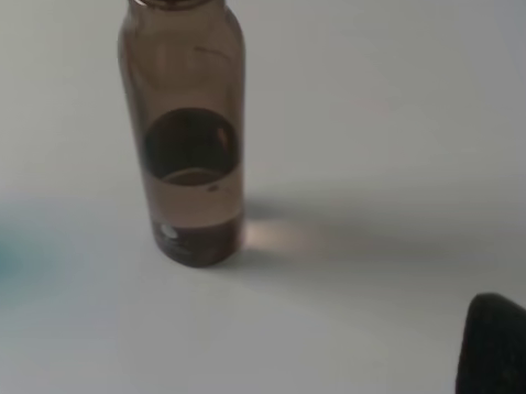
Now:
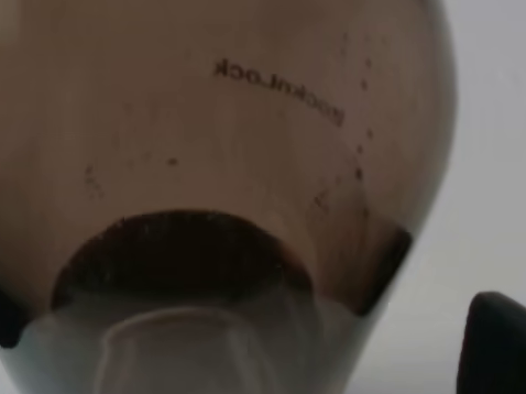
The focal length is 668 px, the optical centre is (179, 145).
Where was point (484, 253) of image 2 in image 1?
[341, 133]
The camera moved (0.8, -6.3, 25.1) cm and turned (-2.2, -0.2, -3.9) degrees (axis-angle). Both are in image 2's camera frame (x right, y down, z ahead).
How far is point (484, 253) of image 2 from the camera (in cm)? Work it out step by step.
Same point in image 1: (341, 133)
Lens distortion: small
With the camera's turn undone = (341, 133) rotated by (2.2, 0.2, 3.9) degrees = (345, 118)
Parallax in x = 345 - 484 = -139 px
Pixels from centre = 345 - 179 = 166 px
Depth = (focal length * move right - pixels from centre * move ahead) / parallax = (668 * 0.8 - 166 * 25.1) / (-139) = (534.4 - 4166.6) / (-139) = -3632.2 / (-139) = 26.1 cm
